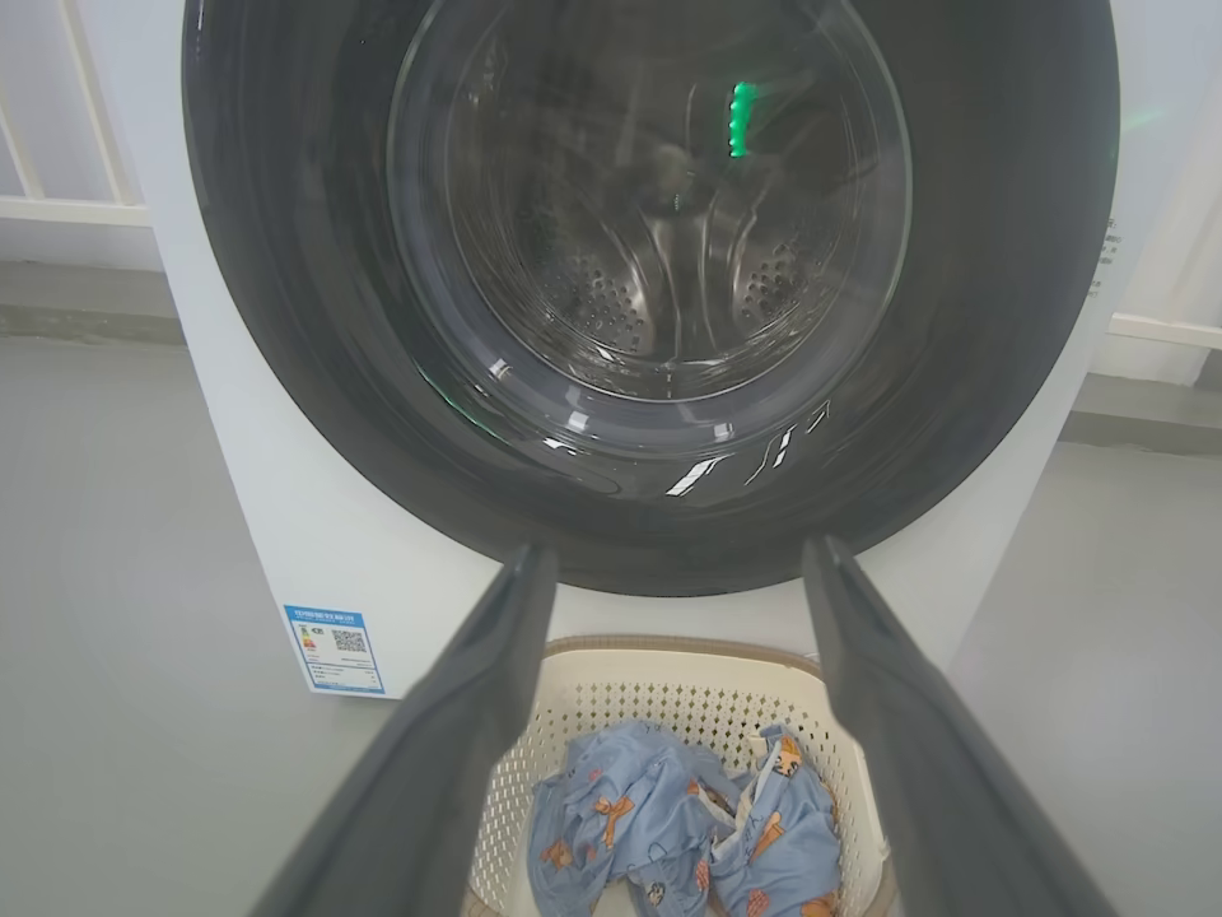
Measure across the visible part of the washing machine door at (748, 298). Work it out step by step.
Actual span: about 45.9 cm
Edges: (234, 298), (1083, 298)
Span in pixels = 1083 - 234 = 849 px
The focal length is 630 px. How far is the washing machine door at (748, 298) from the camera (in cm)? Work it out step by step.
Depth = focal length * actual span / span in pixels = 630 * 45.9 / 849 = 34.1 cm
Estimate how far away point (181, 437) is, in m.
0.905
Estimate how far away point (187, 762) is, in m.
0.502
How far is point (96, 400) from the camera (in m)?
0.963
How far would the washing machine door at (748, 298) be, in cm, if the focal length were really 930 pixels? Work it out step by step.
Depth = focal length * actual span / span in pixels = 930 * 45.9 / 849 = 50.3 cm
